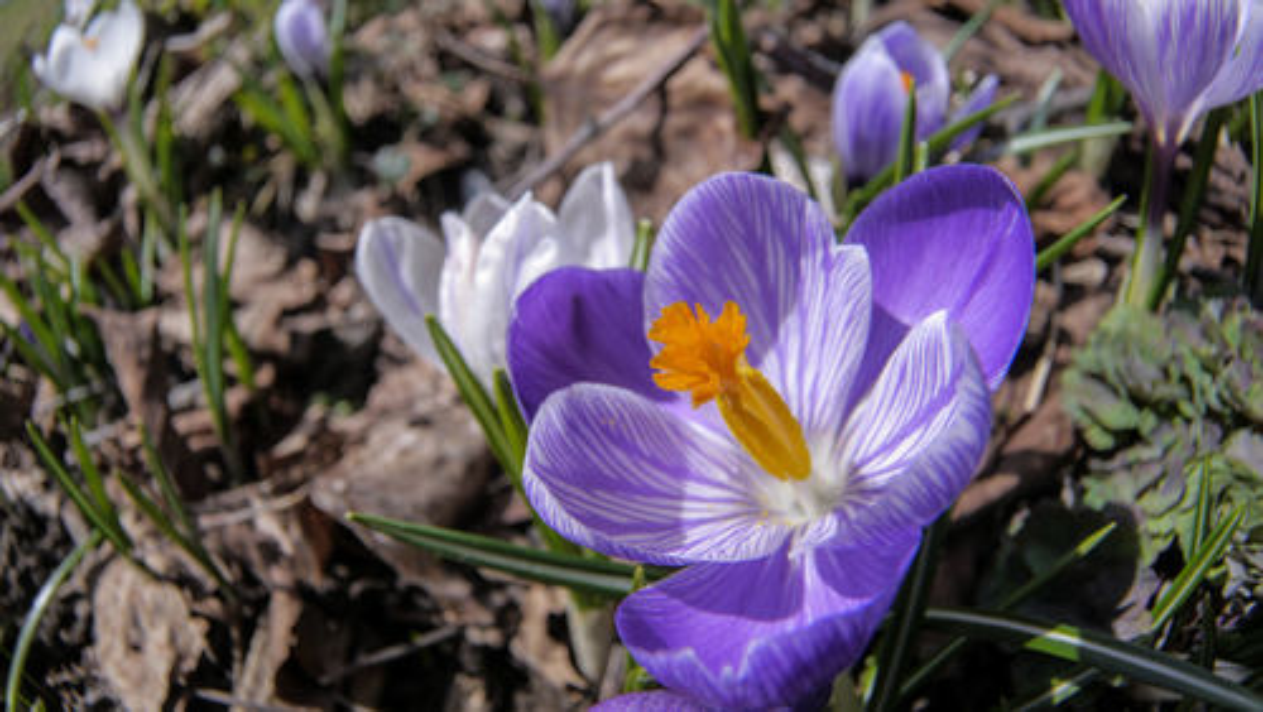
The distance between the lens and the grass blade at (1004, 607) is 8.4 inches.
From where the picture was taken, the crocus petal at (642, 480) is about 7.5 inches away.
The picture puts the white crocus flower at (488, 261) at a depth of 8.7 inches.
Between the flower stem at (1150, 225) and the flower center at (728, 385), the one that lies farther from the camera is the flower stem.
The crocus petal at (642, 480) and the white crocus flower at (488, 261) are 2.0 inches apart.
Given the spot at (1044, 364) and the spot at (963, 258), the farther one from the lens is the spot at (1044, 364).
